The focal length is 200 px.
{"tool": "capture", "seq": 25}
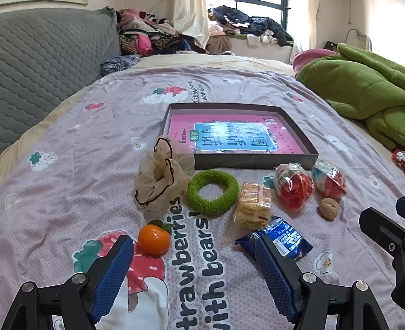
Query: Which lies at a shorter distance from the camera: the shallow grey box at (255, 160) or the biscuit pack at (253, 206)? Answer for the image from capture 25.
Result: the biscuit pack
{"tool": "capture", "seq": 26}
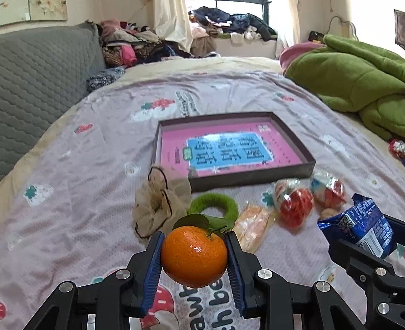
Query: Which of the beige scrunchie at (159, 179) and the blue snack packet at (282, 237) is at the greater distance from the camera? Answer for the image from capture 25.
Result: the beige scrunchie
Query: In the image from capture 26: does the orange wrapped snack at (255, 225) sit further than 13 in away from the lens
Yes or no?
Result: no
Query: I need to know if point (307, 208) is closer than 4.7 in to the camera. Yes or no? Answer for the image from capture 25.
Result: no
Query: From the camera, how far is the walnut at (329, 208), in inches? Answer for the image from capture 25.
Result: roughly 9.3 in
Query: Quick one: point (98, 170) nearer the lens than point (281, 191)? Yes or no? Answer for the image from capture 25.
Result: no
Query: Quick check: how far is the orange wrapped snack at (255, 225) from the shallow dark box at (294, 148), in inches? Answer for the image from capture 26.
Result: roughly 9.7 in
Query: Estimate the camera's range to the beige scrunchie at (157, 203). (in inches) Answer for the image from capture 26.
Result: roughly 10.6 in
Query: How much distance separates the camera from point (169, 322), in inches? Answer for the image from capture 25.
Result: roughly 5.6 in
